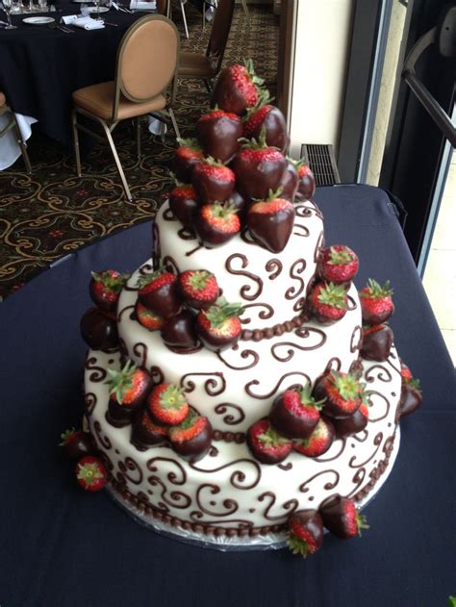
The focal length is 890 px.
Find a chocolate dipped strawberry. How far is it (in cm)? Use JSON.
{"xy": [126, 392], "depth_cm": 81.9}
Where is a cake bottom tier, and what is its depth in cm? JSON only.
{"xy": [235, 475], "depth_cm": 82.6}
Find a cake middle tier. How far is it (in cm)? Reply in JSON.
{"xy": [240, 364], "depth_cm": 81.8}
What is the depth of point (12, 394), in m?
0.972
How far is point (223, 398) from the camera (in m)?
0.820
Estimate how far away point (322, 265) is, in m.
0.840
